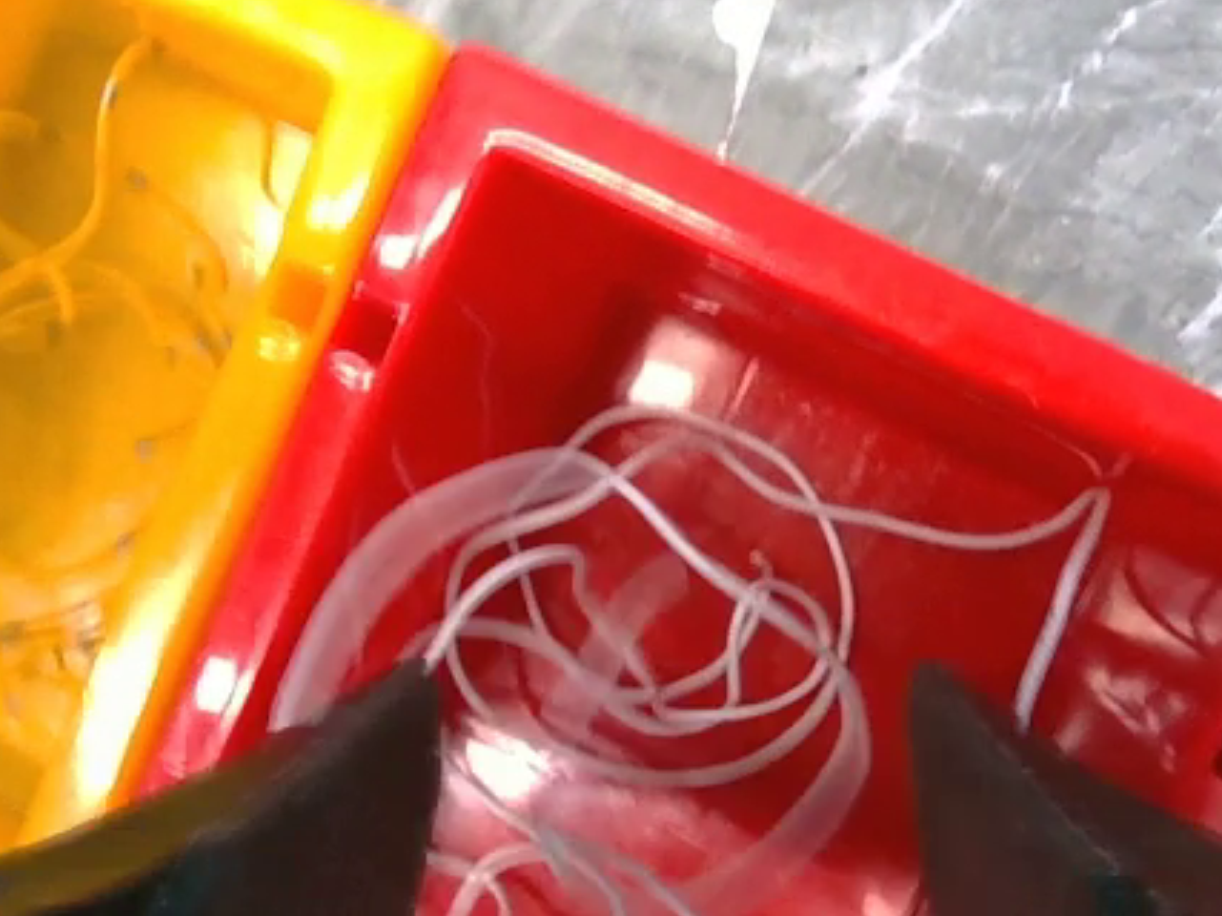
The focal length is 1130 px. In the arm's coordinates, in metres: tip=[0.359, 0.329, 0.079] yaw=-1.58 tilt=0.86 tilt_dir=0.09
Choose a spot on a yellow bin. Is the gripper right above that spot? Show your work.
Yellow bin: pixel (90, 147)
Spot straight below the gripper: (723, 645)
Offset right in the picture ≈ -0.119 m
Offset up in the picture ≈ 0.094 m
Picture right, in the arm's axes = (cos(yaw), sin(yaw)) = (cos(-1.58), sin(-1.58)) = (-0.009, -1.000)
Picture up, in the arm's axes = (-sin(yaw), cos(yaw)) = (1.000, -0.009)
Move = offset right * picture right + offset up * picture up = -0.119 * (-0.009, -1.000) + 0.094 * (1.000, -0.009) = (0.095, 0.118) m
Goal = tip + move = (0.359, 0.329) + (0.095, 0.118) = (0.454, 0.447) m
Length of the move = sqrt(0.095^2 + 0.118^2) = 0.151 m
Lined up (within 0.02 m)? 0.151 >= 0.02, so no
